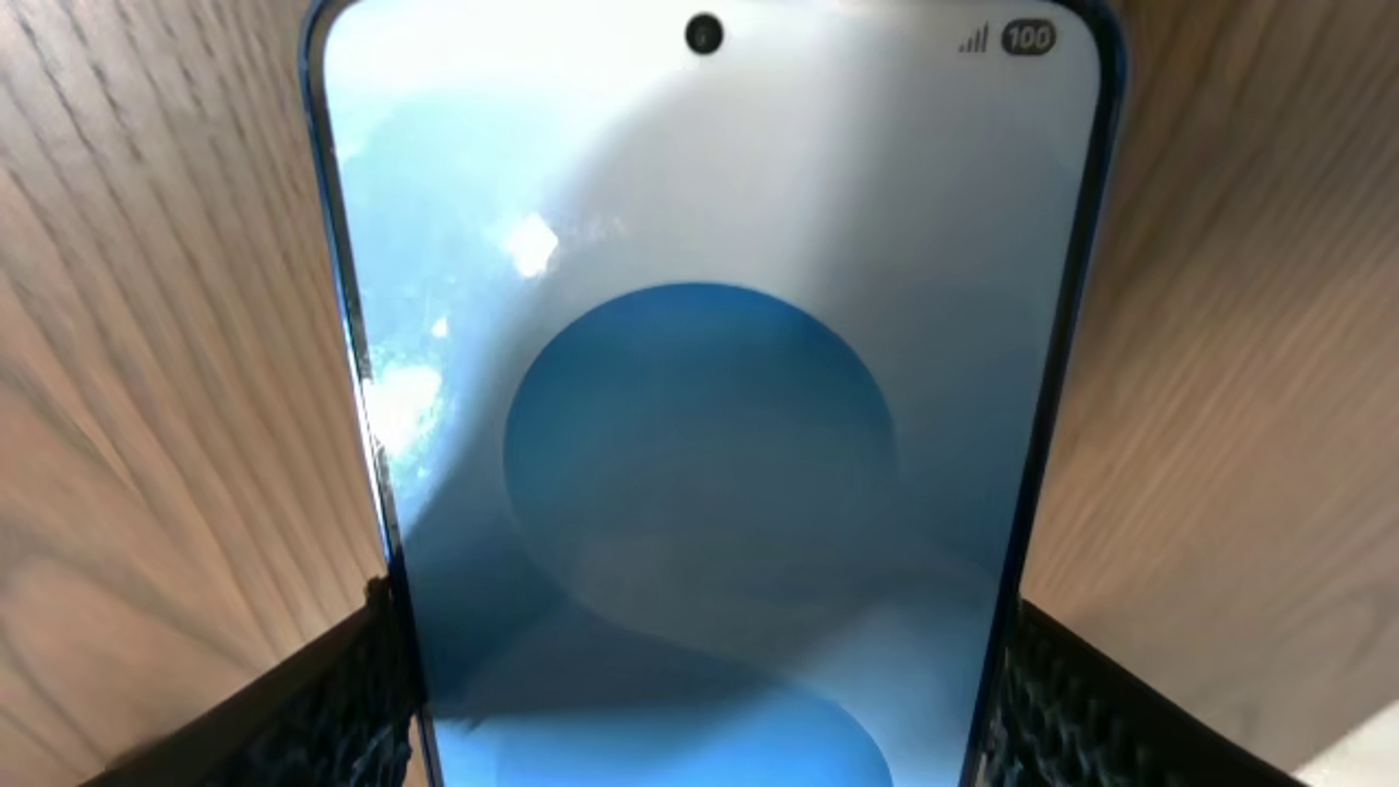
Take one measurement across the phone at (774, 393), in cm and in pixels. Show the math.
Physical size ≈ 8.1 cm
Opposite edges: (357, 393), (1059, 393)
Size in the image = 1059 - 357 = 702 px
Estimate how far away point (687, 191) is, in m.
0.073
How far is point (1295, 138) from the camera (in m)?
0.149
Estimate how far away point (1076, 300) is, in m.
0.078
